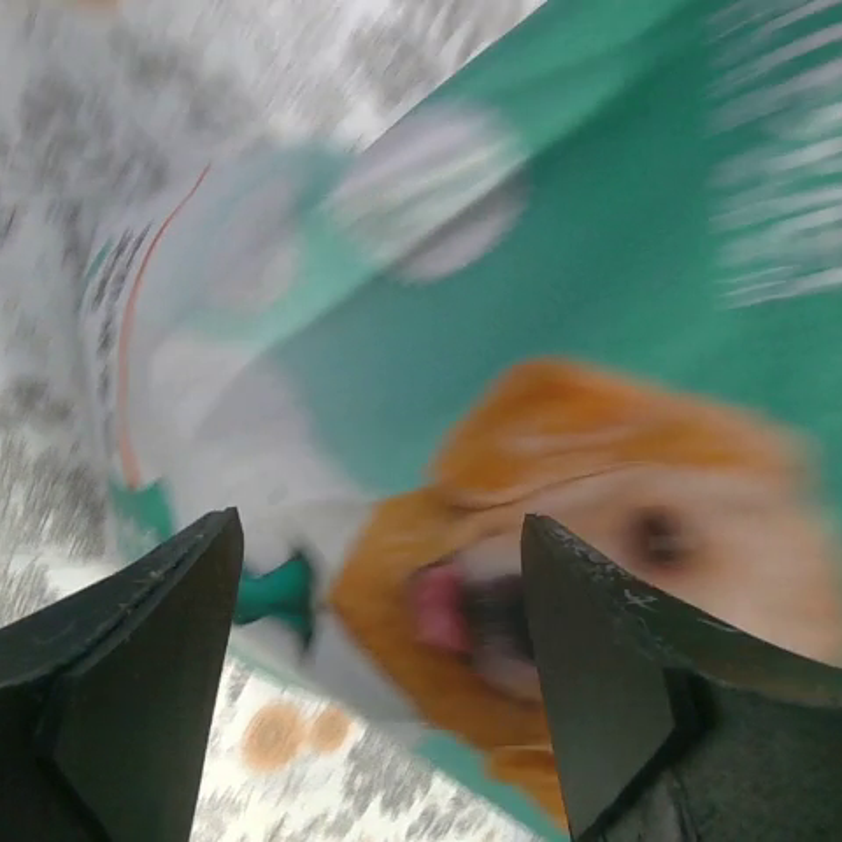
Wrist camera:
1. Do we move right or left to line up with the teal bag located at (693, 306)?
right
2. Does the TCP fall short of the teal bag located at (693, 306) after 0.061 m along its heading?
no
